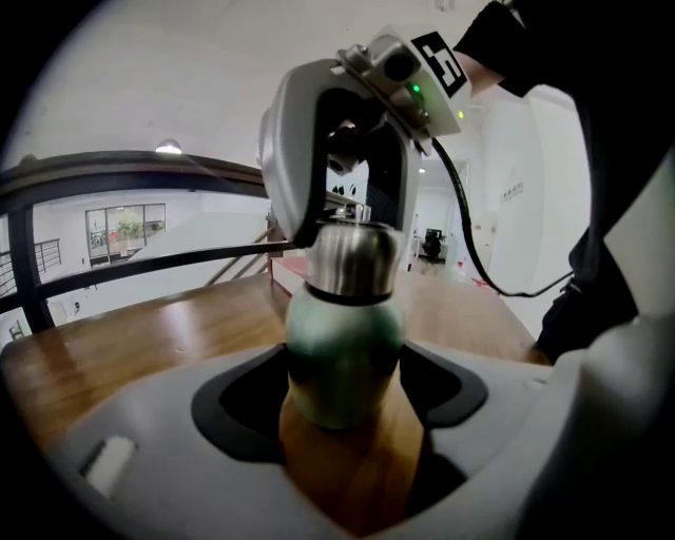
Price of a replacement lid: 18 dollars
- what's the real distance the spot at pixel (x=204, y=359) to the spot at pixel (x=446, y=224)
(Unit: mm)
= 6489
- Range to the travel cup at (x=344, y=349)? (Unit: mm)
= 77
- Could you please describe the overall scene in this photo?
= A gripper is positioned around a rounded container on a wooden surface, while a second gripper-like device reaches toward its top. A person in dark clothing is partly visible on the right. Behind them are a dark railing, white walls and a window in a bright indoor space.
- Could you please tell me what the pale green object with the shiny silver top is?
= It appears to be an insulated bottle or flask with a metal lid.
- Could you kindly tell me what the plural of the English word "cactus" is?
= The plural of "cactus" can be either "cacti" or "cactuses".
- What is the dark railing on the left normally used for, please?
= Preventing people from falling
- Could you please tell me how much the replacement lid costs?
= 18 dollars
